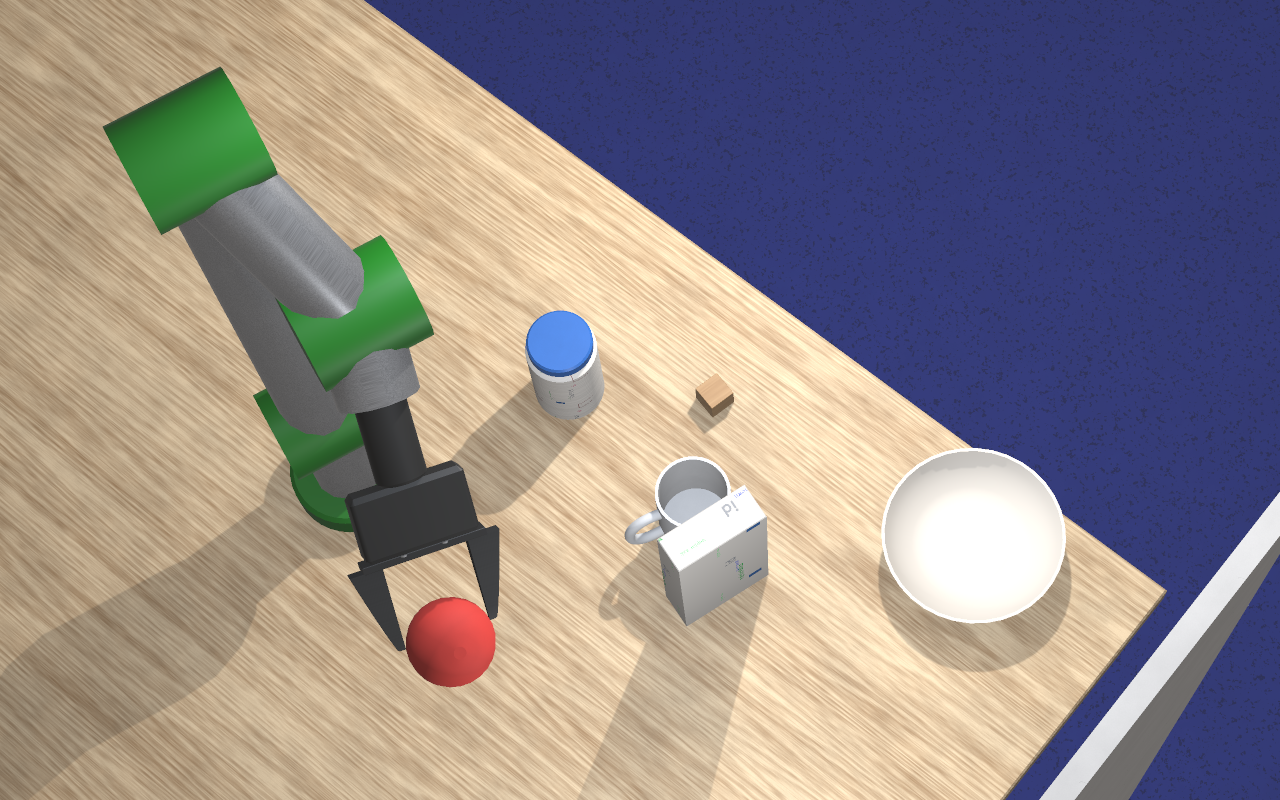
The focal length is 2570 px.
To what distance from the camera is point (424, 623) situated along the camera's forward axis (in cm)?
201.2

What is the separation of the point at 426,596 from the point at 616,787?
0.259 m

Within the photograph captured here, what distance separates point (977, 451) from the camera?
242.1 cm

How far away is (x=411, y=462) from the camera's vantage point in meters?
1.987

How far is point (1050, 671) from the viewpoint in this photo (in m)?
2.381

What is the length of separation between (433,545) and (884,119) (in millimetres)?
1602

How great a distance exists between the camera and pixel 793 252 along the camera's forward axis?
339.5cm

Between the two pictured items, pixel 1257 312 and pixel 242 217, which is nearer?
pixel 242 217

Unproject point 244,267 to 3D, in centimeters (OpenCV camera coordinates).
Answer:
(-29.4, -9.8, 190.6)

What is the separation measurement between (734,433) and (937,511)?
0.209 metres

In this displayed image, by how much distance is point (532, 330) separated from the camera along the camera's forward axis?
238.9 cm

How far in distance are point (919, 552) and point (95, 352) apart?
83.5 cm

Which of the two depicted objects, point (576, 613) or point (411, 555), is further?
point (576, 613)

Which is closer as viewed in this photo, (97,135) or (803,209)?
(97,135)

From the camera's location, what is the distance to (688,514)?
2449 millimetres

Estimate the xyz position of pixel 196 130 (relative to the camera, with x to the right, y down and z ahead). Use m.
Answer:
(-0.310, -0.188, 1.795)

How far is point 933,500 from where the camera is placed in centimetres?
243.5
